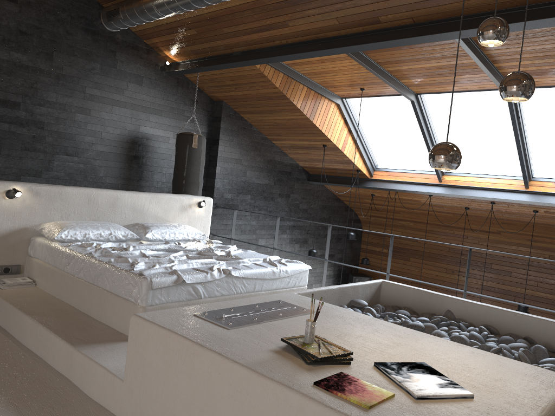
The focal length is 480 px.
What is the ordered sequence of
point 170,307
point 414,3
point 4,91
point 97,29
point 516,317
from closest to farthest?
1. point 170,307
2. point 516,317
3. point 414,3
4. point 4,91
5. point 97,29

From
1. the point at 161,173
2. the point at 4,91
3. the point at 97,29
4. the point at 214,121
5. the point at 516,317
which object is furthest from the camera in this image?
the point at 214,121

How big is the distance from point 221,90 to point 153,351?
564cm

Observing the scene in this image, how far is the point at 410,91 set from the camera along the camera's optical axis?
681 centimetres

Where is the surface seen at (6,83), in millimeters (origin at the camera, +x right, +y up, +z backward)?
(-3128, 1429, -5543)

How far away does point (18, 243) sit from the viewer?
4448 millimetres

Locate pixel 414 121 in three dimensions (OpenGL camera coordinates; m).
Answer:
(2.12, 1.33, -7.46)

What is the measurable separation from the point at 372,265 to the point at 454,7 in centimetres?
761

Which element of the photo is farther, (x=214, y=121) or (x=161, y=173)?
(x=214, y=121)

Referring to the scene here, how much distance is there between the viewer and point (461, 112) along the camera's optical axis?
686 centimetres

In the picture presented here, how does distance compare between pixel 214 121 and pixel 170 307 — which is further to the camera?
pixel 214 121

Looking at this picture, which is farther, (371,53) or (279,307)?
(371,53)

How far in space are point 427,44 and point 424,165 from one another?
124 inches

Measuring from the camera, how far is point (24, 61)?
566cm

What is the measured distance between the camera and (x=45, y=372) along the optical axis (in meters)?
3.05

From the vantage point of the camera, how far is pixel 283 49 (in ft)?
18.7

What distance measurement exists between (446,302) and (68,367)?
2.88 m

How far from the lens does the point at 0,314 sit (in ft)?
12.6

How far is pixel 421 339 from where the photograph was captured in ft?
8.66

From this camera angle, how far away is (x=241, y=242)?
8.44 m

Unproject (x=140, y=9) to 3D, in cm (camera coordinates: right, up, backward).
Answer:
(-156, 225, -546)

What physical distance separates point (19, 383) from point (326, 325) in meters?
1.86

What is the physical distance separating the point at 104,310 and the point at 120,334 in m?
0.31
